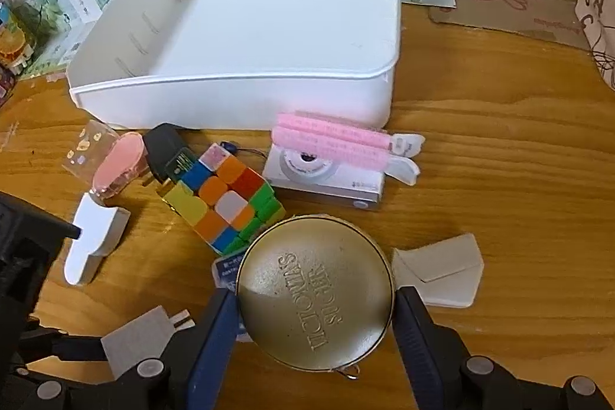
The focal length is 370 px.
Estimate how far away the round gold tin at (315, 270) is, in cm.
12.0
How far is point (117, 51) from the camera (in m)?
0.346
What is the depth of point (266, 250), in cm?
11.6
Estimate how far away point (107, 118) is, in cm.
32.1
